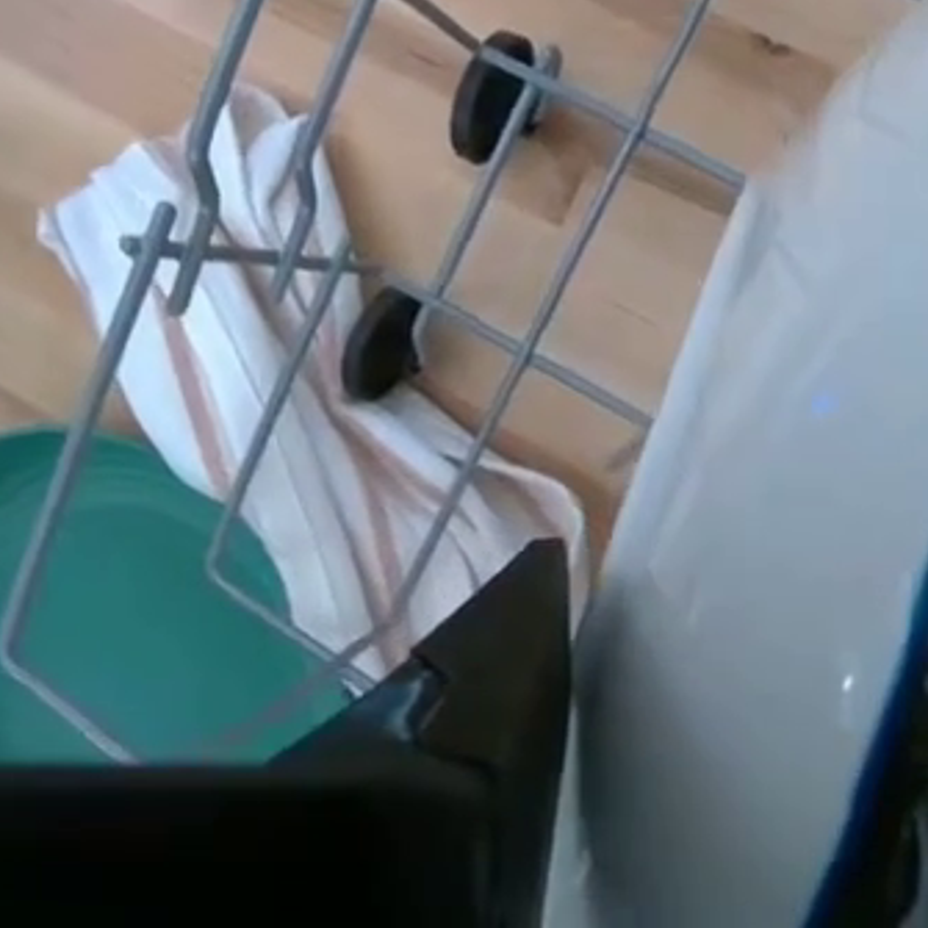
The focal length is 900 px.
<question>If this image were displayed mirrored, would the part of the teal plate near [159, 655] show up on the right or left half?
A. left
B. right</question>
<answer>B. right</answer>
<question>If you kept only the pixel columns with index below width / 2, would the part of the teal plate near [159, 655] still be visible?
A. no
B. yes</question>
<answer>B. yes</answer>
